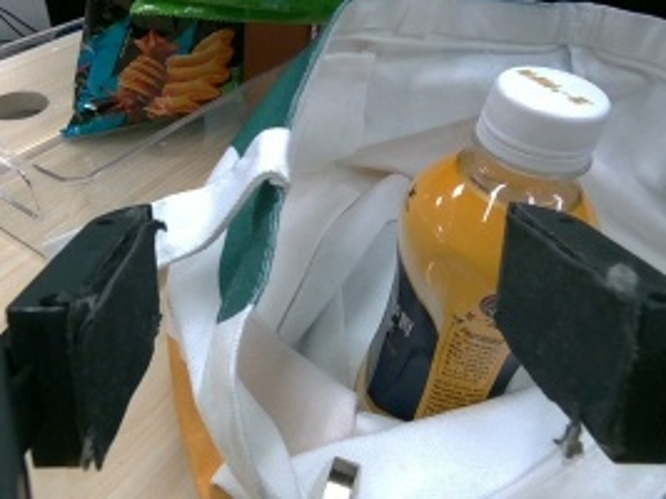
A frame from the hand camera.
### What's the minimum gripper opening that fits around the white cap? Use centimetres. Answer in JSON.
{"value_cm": 3}

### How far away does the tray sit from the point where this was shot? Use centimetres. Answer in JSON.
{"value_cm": 25}

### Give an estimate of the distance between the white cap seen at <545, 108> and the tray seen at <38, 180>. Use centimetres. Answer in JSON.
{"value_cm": 22}

